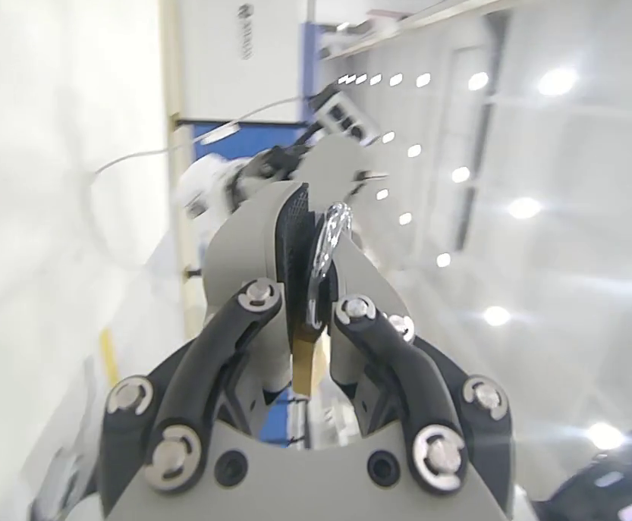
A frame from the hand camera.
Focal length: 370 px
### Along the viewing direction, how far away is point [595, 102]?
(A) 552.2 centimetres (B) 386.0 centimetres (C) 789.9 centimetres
A

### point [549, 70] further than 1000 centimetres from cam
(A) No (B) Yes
A

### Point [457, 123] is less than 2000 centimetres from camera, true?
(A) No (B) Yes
B

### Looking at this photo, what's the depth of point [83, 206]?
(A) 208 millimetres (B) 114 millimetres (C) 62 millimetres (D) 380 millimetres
D

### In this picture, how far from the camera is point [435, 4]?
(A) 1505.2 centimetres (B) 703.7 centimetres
B

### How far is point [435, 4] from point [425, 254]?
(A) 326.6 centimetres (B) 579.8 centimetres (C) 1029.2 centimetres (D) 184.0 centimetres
B

